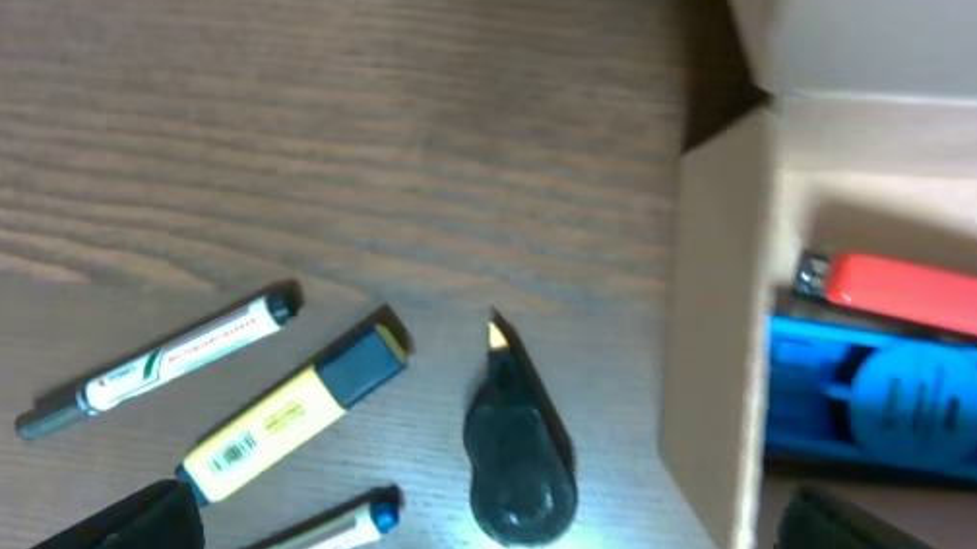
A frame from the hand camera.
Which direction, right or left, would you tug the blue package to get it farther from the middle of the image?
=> right
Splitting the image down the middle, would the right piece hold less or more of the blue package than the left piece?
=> more
